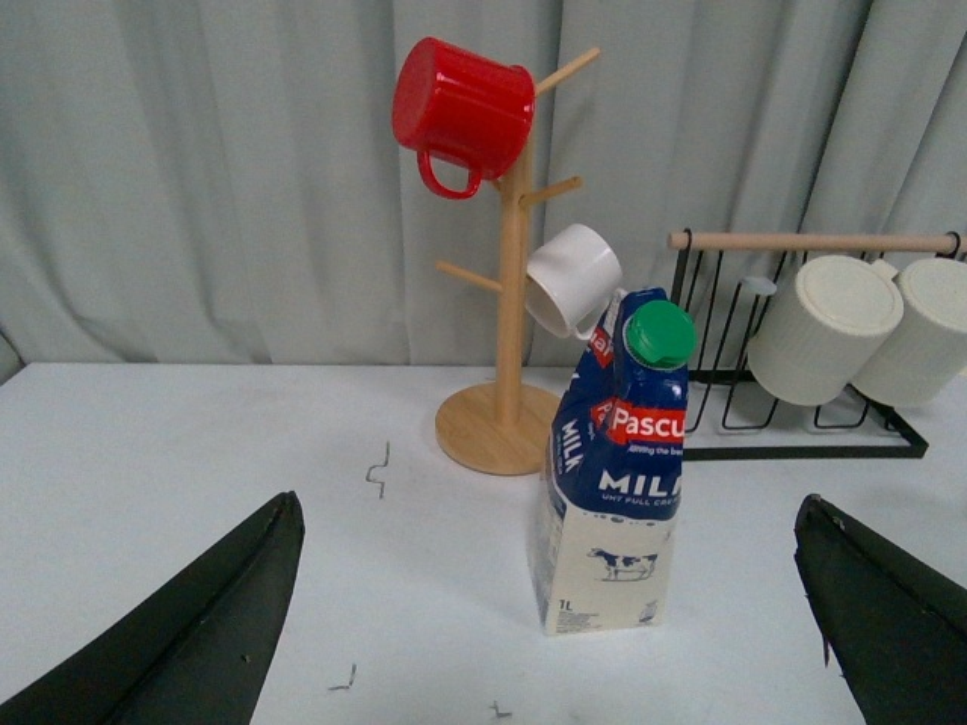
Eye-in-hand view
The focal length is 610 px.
1. Picture-wise, does getting the red mug to the cup require moving it down or up?
Down
2. In this wrist photo, which way must the cup be shifted sideways to sit at the horizontal centre?
Left
3. To reach the red mug, does the cup need to go left or right, judging by the image?
Left
4. Moving 40 cm along the pointing direction, do the gripper's fingertips overshoot the red mug?
Yes
